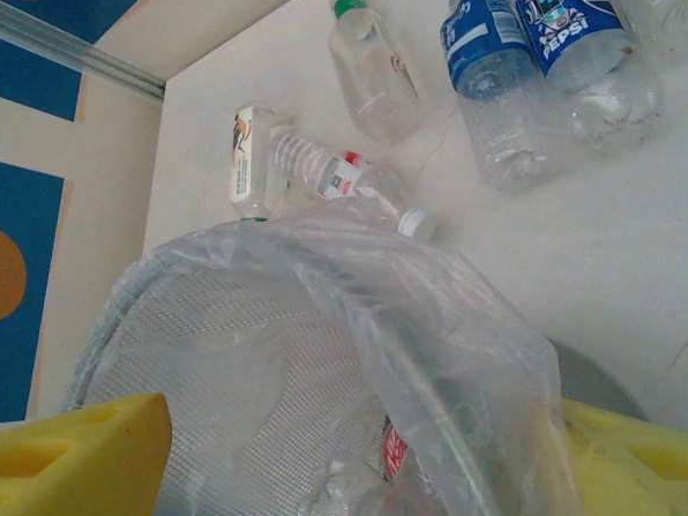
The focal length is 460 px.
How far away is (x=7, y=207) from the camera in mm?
733

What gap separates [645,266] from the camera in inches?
12.23

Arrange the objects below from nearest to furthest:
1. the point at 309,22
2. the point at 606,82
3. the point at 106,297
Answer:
1. the point at 606,82
2. the point at 309,22
3. the point at 106,297

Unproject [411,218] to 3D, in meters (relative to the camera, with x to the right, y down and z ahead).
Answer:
(0.059, -0.034, 0.395)

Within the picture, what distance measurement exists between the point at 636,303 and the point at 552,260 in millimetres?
64

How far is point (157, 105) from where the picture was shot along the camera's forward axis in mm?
947

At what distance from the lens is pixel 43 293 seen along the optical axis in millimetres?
762

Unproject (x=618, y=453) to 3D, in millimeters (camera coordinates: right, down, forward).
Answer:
(41, 29, 68)

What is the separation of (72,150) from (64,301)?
0.274m

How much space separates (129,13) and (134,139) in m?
0.246

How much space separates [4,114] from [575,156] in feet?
2.803

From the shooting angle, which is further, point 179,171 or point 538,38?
point 179,171

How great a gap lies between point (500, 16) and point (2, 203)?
0.783 metres

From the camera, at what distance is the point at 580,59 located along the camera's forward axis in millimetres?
309

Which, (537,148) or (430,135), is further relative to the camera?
(430,135)

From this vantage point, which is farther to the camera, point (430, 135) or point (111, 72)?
point (111, 72)

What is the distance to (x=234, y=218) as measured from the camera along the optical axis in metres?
0.646

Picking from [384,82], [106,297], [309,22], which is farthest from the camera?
[106,297]

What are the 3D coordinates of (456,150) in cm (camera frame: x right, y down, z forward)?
(10.6, -10.1, 42.6)

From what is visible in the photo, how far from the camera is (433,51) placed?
462 millimetres

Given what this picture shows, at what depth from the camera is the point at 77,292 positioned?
0.805 m

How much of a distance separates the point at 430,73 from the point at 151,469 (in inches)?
17.92

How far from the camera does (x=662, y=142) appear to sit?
31.6 cm
